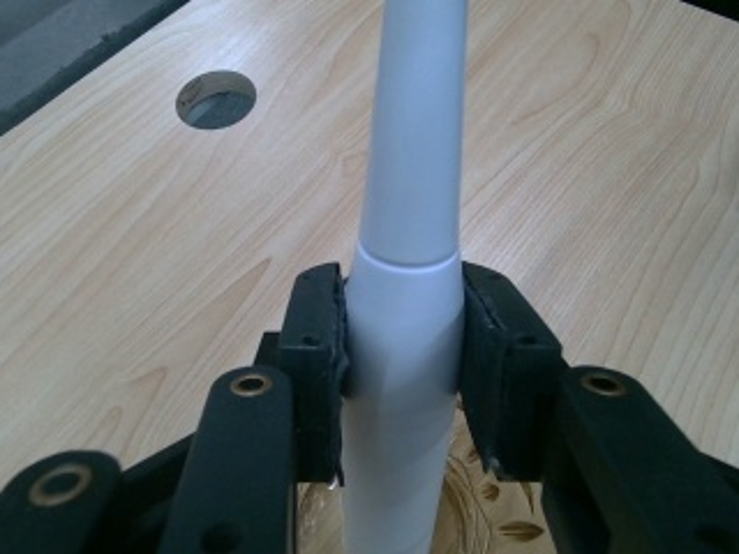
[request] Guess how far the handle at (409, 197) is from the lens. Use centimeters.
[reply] 7.7 centimetres.
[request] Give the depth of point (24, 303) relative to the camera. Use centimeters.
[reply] 24.1 centimetres.
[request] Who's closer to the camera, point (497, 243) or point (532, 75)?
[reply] Point (497, 243).
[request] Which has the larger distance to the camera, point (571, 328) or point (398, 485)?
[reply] Point (571, 328).
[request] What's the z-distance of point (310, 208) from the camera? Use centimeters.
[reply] 26.5 centimetres.
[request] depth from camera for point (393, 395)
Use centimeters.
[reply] 9.3 centimetres.
